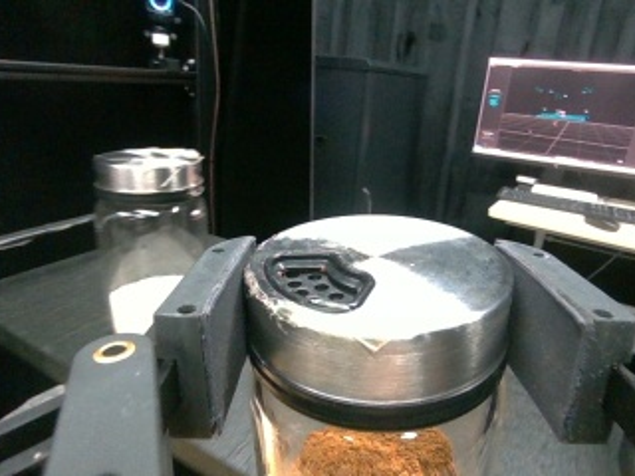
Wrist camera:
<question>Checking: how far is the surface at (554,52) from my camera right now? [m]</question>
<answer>roughly 1.96 m</answer>
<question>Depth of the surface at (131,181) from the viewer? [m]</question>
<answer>roughly 0.21 m</answer>
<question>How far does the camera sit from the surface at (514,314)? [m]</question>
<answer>roughly 0.09 m</answer>
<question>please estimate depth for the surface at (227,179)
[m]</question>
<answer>roughly 1.34 m</answer>
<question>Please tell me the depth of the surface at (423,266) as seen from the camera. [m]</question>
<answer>roughly 0.09 m</answer>
